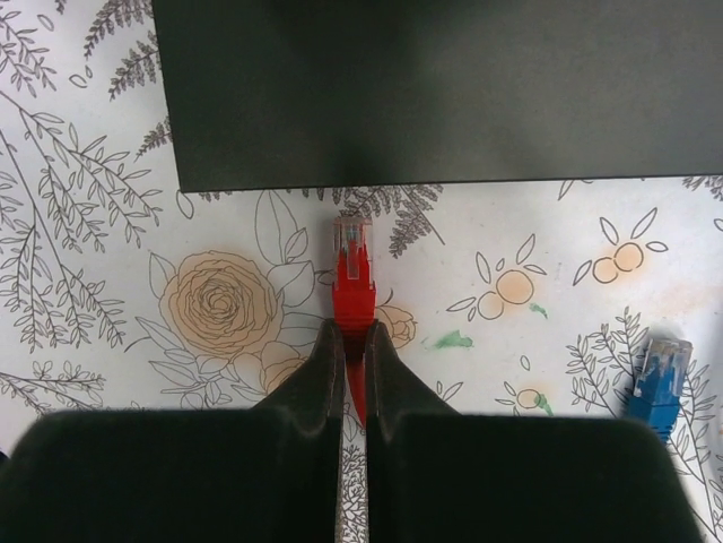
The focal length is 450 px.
### What's the range from the camera to pixel [89, 40] (inches)?
5.0 inches

### Can you tell how far pixel [84, 103] is from the camera (inches)?
5.2 inches

### Checking: how far is pixel [280, 232] from pixel [139, 243] (inches)?
1.9 inches

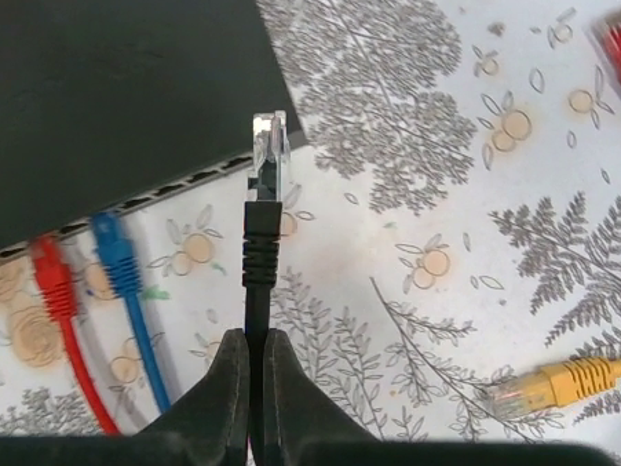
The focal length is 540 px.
### What's the range from the camera to pixel [369, 313] (inches)?
8.4 inches

### Can you tell how far pixel [521, 204] is from the camera (inches)?
8.4 inches

### Checking: how far is pixel [92, 272] from pixel [434, 120] (inches)?
6.0 inches

